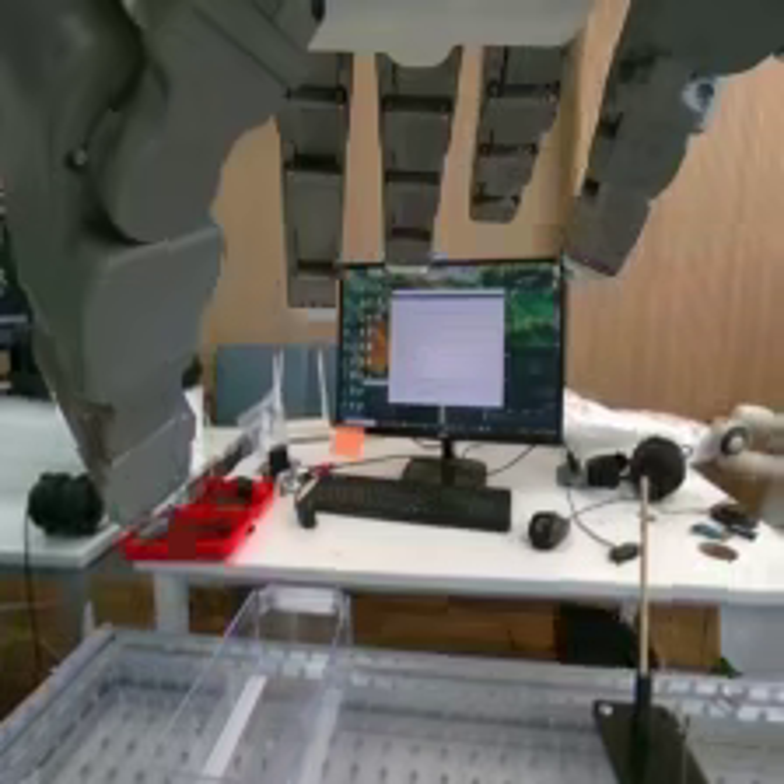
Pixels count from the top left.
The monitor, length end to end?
521 mm
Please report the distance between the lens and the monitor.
1133 mm
